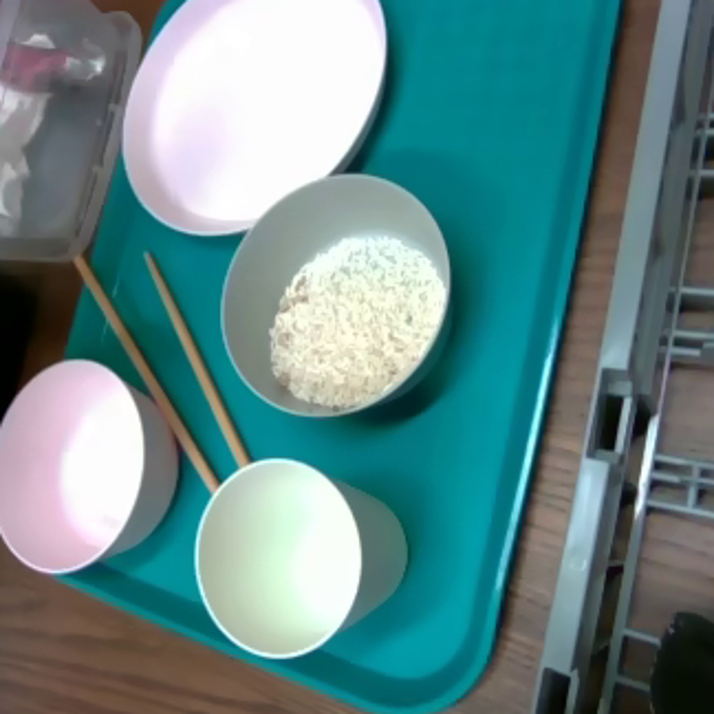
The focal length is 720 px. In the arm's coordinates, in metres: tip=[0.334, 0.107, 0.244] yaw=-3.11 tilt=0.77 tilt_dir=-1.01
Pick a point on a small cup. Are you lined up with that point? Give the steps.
Small cup: at (278, 554)
Going straight down, the gripper lands at: (563, 575)
Error right in the picture ≈ -0.106 m
Error up in the picture ≈ 0.009 m
Picture right, in the arm's axes = (cos(yaw), sin(yaw)) = (cos(-3.11), sin(-3.11)) = (-1.000, -0.032)
Picture up, in the arm's axes = (-sin(yaw), cos(yaw)) = (0.032, -1.000)
Move = error right · picture right + error up · picture up = -0.106 · (-1.000, -0.032) + 0.009 · (0.032, -1.000) = (0.106, -0.006) m
New position = tip + move = (0.334, 0.107) + (0.106, -0.006) = (0.440, 0.101) m
Length of the move = √(0.106² + (-0.006)²) = 0.106 m
Lined up (within 0.02 m)? 0.106 ≥ 0.02, so no
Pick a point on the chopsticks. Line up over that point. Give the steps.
Chopsticks: at (146, 371)
Going straight down, the gripper lands at: (563, 575)
Error right in the picture ≈ -0.230 m
Error up in the picture ≈ 0.115 m
Picture right, in the arm's axes = (cos(yaw), sin(yaw)) = (cos(-3.11), sin(-3.11)) = (-1.000, -0.032)
Picture up, in the arm's axes = (-sin(yaw), cos(yaw)) = (0.032, -1.000)
Move = error right · picture right + error up · picture up = -0.230 · (-1.000, -0.032) + 0.115 · (0.032, -1.000) = (0.234, -0.108) m
New position = tip + move = (0.334, 0.107) + (0.234, -0.108) = (0.568, -0.001) m
Length of the move = √(0.234² + (-0.108)²) = 0.258 m
Lined up before the move (within 0.02 m)? 0.258 ≥ 0.02, so no
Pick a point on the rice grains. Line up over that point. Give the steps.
Rice grains: at (360, 325)
Going straight down, the gripper lands at: (563, 575)
Error right in the picture ≈ -0.088 m
Error up in the picture ≈ 0.123 m
Picture right, in the arm's axes = (cos(yaw), sin(yaw)) = (cos(-3.11), sin(-3.11)) = (-1.000, -0.032)
Picture up, in the arm's axes = (-sin(yaw), cos(yaw)) = (0.032, -1.000)
Move = error right · picture right + error up · picture up = -0.088 · (-1.000, -0.032) + 0.123 · (0.032, -1.000) = (0.092, -0.120) m
New position = tip + move = (0.334, 0.107) + (0.092, -0.120) = (0.426, -0.013) m
Length of the move = √(0.092² + (-0.120)²) = 0.151 m
Lined up before the move (within 0.02 m)? 0.151 ≥ 0.02, so no
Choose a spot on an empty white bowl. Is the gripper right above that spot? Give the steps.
Empty white bowl: at (69, 461)
Going straight down, the gripper lands at: (563, 575)
Error right in the picture ≈ -0.290 m
Error up in the picture ≈ 0.063 m
Picture right, in the arm's axes = (cos(yaw), sin(yaw)) = (cos(-3.11), sin(-3.11)) = (-1.000, -0.032)
Picture up, in the arm's axes = (-sin(yaw), cos(yaw)) = (0.032, -1.000)
Move = error right · picture right + error up · picture up = -0.290 · (-1.000, -0.032) + 0.063 · (0.032, -1.000) = (0.292, -0.054) m
New position = tip + move = (0.334, 0.107) + (0.292, -0.054) = (0.626, 0.053) m
Length of the move = √(0.292² + (-0.054)²) = 0.297 m
Lined up (within 0.02 m)? 0.297 ≥ 0.02, so no
